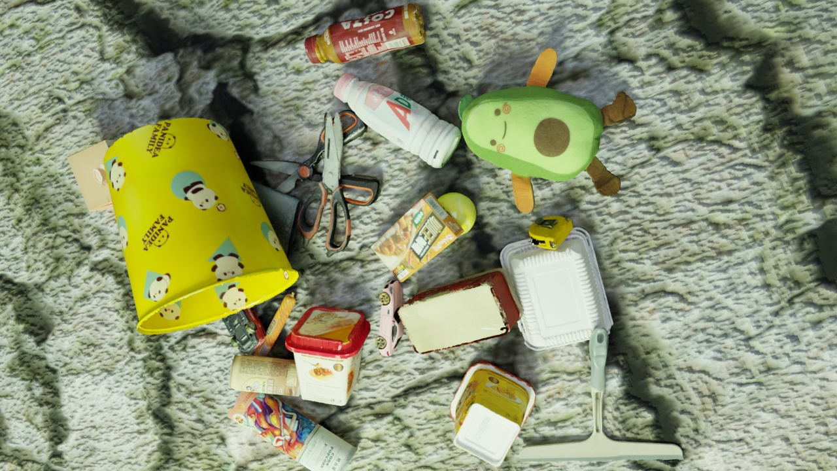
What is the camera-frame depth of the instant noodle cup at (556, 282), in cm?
88.4
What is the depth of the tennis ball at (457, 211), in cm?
89.1
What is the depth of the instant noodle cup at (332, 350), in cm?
95.1
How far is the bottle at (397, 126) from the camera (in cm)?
88.5
